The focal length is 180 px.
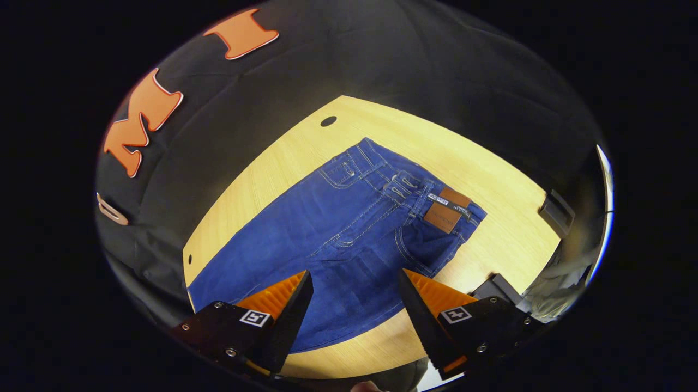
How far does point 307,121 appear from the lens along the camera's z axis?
0.53 m

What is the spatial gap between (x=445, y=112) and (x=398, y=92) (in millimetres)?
219

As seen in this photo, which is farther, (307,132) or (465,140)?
(307,132)

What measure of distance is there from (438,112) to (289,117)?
59.4 cm

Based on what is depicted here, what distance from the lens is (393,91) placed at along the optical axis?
0.58 meters

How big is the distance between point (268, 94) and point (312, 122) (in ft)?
0.62

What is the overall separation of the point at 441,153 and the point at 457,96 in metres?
0.58

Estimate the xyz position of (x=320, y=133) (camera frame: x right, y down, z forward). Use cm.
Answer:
(-6.8, -25.4, 45.3)

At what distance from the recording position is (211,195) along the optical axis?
60.2 centimetres

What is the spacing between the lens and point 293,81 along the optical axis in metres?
0.39

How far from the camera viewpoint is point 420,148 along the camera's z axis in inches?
10.96

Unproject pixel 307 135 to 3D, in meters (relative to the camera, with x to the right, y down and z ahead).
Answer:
(-0.111, -0.261, 0.479)

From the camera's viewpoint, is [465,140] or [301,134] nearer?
[465,140]

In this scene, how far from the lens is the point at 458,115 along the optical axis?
54.0 cm

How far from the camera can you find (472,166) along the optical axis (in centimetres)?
21.6

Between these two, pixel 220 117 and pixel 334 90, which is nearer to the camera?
pixel 220 117

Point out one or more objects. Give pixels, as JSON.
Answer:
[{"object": "waist", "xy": [403, 188]}]

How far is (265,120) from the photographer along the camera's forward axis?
47.7cm
